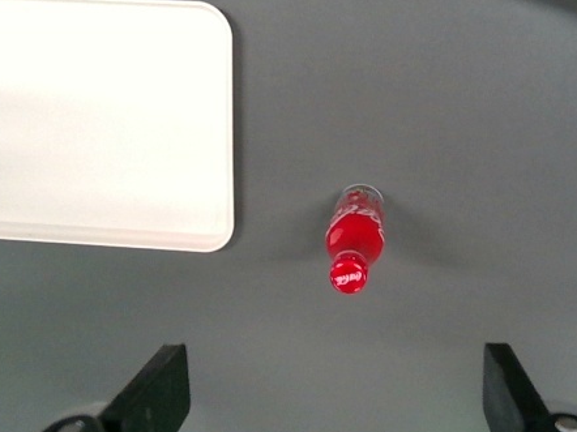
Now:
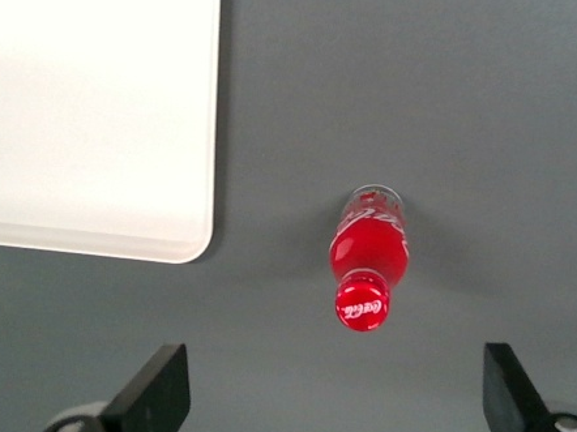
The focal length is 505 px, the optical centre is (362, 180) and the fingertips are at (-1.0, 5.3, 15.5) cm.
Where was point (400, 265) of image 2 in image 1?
[377, 247]
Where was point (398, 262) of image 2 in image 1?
[376, 245]
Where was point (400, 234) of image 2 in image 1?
[377, 224]
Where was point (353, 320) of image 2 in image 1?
[342, 286]
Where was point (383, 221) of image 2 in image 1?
[363, 215]
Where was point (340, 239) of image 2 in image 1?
[332, 229]
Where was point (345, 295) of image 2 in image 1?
[336, 269]
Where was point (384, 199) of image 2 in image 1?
[366, 196]
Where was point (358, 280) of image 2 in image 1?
[345, 259]
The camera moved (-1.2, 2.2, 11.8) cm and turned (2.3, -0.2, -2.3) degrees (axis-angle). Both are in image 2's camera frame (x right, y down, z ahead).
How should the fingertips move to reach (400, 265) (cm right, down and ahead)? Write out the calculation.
Same point in image 1: (377, 247)
Lens distortion: small
With the camera's turn undone = (377, 247) rotated by (-2.3, 0.2, 2.3) degrees = (376, 268)
Shift in x = 376 − 400 = -24 px
Pixels from centre = 376 − 362 = 14 px
Depth = (focal length × move right − pixels from centre × move ahead) ÷ shift = (505 × (-1.2) − 14 × 11.8) ÷ (-24) = (-606 − 165.2) ÷ (-24) = -771.2 ÷ (-24) = 32.1 cm
Right of the camera = (x − centre x) × depth ÷ focal length = (400 − 362) × 32.1 ÷ 505 = 2.4 cm
Down from the camera = (y − centre y) × depth ÷ focal length = (265 − 180) × 32.1 ÷ 505 = 5.4 cm
From the fingertips = (right, down, depth) − fingertips = (2.4, 5.4, 32.1) − (-1.0, 5.3, 15.5) = (3.4, 0.1, 16.6) cm
Between the fingers? no
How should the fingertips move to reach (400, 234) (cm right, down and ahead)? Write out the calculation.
Same point in image 1: (377, 224)
Lens distortion: small
With the camera's turn undone = (377, 224) rotated by (-2.3, 0.2, 2.3) degrees = (377, 245)
Shift in x = 377 − 400 = -23 px
Pixels from centre = 377 − 362 = 15 px
Depth = (focal length × move right − pixels from centre × move ahead) ÷ shift = (505 × (-1.2) − 15 × 11.8) ÷ (-23) = (-606 − 177) ÷ (-23) = -783 ÷ (-23) = 34.0 cm
Right of the camera = (x − centre x) × depth ÷ focal length = (400 − 362) × 34.0 ÷ 505 = 2.6 cm
Down from the camera = (y − centre y) × depth ÷ focal length = (234 − 180) × 34.0 ÷ 505 = 3.6 cm
From the fingertips = (right, down, depth) − fingertips = (2.6, 3.6, 34.0) − (-1.0, 5.3, 15.5) = (3.6, -1.7, 18.5) cm
Between the fingers? no
